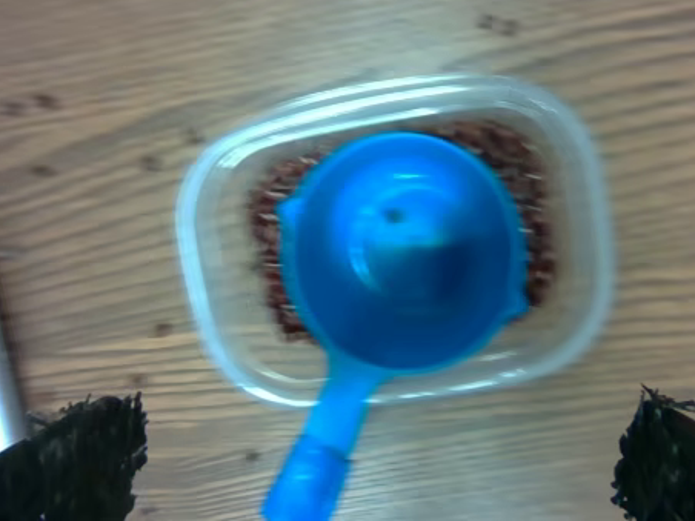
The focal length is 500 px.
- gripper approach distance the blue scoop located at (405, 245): 0.133 meters
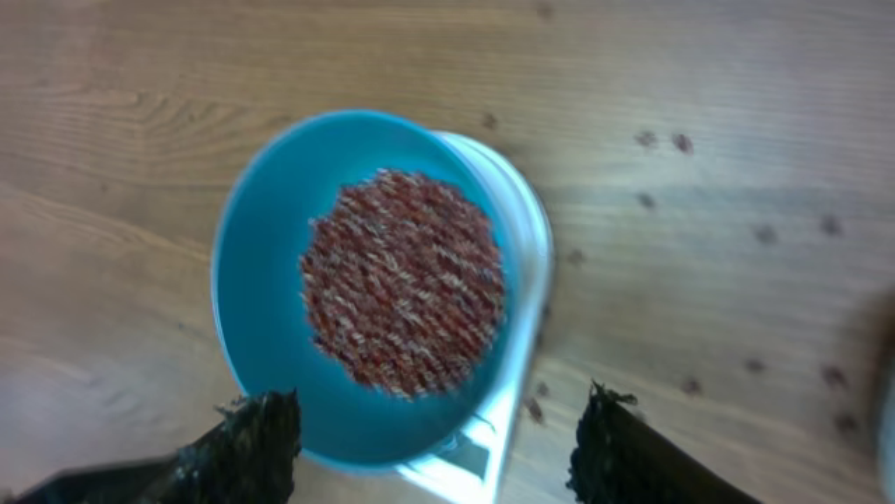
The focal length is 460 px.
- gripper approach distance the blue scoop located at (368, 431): 0.103 meters
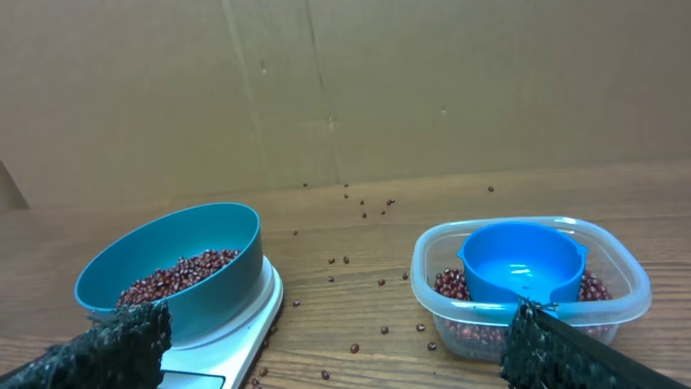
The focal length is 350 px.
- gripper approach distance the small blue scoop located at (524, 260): 0.187 meters
